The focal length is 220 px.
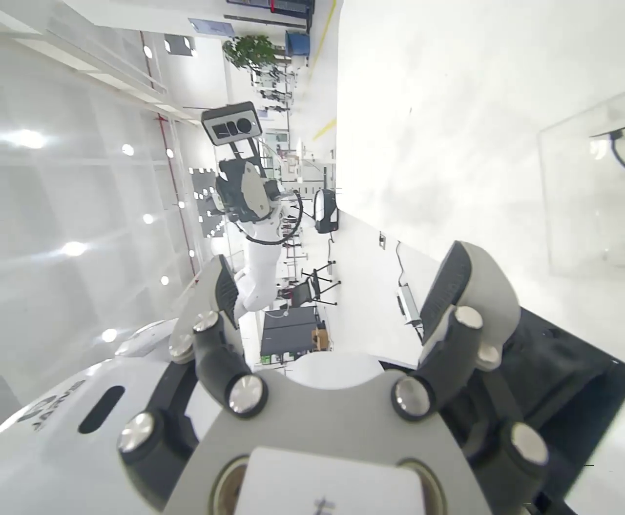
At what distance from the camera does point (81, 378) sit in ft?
1.129

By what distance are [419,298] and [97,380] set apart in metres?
1.476

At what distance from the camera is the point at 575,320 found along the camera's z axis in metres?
0.155

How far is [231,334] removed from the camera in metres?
0.080

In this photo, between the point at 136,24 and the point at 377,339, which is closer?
the point at 377,339

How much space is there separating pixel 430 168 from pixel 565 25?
158 mm

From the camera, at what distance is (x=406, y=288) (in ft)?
5.142

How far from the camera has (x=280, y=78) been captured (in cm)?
543.0

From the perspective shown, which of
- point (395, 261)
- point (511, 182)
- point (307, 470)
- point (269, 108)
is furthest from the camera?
point (269, 108)

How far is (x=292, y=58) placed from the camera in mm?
4524

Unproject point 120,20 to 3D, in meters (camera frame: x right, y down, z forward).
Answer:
(-3.489, -3.645, 3.562)

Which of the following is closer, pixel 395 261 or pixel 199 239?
pixel 395 261

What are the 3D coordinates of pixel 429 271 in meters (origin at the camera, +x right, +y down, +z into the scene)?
(0.602, 0.187, 1.331)

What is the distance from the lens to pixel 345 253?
10.209 ft

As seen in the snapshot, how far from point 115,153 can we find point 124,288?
9.509 ft

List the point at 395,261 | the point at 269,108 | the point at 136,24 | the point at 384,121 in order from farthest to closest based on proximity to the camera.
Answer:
the point at 269,108 → the point at 136,24 → the point at 395,261 → the point at 384,121

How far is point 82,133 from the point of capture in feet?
13.327

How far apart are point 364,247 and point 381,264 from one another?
0.429m

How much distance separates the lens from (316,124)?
4131mm

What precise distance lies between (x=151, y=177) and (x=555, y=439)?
24.165 feet

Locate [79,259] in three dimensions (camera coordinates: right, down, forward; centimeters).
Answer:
(-449.1, 32.7, 387.9)

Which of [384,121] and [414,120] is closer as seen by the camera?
[414,120]

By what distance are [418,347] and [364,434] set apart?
1.700 meters
